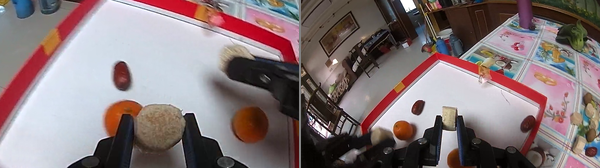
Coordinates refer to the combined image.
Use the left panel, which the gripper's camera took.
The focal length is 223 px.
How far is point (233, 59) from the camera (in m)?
0.15
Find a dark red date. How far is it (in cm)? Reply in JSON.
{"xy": [123, 75], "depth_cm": 19.1}
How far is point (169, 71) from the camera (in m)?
0.22
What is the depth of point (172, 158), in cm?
16.1
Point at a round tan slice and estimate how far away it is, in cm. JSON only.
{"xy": [159, 131], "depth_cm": 10.3}
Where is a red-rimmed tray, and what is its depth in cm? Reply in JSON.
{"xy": [25, 77], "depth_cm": 17.0}
